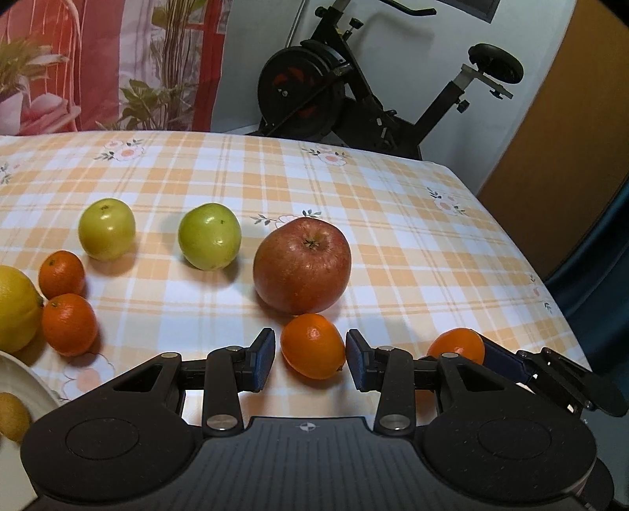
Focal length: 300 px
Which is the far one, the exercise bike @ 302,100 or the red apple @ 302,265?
the exercise bike
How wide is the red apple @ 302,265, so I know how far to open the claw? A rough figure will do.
6 cm
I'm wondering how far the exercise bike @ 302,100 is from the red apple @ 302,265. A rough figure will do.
120 cm
